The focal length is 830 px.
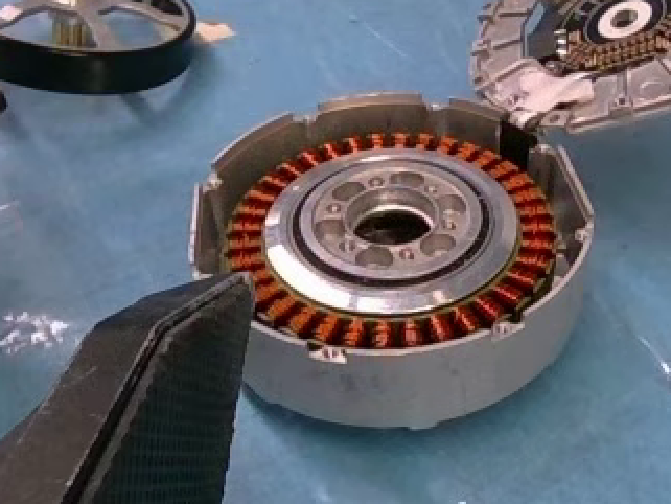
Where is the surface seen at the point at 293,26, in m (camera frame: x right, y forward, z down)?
(-0.016, 0.336, -0.091)

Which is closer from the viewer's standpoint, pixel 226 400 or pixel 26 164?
pixel 226 400

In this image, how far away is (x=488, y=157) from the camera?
212mm

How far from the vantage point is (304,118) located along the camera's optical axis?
0.730 feet

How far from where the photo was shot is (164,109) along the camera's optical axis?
29.4 centimetres

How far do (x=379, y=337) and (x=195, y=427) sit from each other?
0.087 meters

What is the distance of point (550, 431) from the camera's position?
7.30 inches

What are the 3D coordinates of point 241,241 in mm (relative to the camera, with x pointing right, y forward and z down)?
(-21, 197, -2)

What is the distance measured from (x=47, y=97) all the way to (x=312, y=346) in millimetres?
181

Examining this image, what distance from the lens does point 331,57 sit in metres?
0.315

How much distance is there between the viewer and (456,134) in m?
0.226

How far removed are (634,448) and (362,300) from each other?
2.74 inches

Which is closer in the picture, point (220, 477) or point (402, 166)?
point (220, 477)

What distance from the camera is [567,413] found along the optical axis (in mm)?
189

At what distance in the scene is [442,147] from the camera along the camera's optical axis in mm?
218

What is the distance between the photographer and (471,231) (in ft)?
0.628

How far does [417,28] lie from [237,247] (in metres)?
0.169

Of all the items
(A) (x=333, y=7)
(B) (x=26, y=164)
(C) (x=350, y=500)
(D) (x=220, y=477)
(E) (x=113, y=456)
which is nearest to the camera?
(E) (x=113, y=456)

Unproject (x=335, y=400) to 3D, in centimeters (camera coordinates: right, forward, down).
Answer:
(0.0, 17.5, 3.1)

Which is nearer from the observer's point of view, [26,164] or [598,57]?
[598,57]

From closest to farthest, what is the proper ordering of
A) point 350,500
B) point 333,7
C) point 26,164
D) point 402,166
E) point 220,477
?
point 220,477 < point 350,500 < point 402,166 < point 26,164 < point 333,7

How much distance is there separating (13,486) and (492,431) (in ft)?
0.447

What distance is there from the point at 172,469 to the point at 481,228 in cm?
12.5
